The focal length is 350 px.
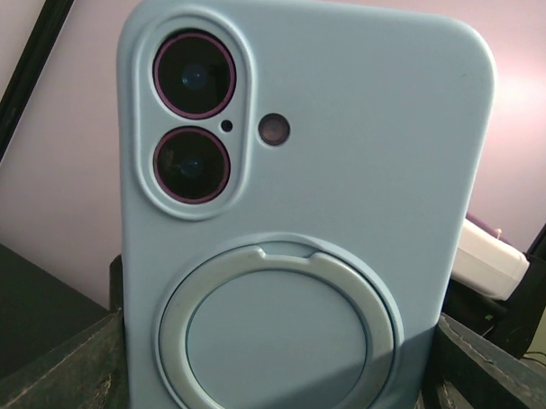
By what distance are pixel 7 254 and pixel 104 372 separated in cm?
73.2

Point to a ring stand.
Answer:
(281,330)

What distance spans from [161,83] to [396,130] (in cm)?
5.1

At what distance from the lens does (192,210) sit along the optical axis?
7.9 cm

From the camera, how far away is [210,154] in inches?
3.03

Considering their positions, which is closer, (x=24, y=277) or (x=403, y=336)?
(x=403, y=336)

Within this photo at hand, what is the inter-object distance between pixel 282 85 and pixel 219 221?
0.033 meters

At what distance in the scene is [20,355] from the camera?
0.467m

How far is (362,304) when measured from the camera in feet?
0.271

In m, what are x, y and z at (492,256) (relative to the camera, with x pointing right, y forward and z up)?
(0.205, 0.326, -0.048)

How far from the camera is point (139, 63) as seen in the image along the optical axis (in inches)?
2.81

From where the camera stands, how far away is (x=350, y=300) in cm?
8.3

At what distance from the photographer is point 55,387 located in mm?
68

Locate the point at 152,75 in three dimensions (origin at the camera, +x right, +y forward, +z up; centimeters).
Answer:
(-2.5, 7.3, 2.7)

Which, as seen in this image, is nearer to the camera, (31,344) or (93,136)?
(31,344)

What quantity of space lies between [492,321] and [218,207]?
1.238 ft

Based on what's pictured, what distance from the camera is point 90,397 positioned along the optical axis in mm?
80
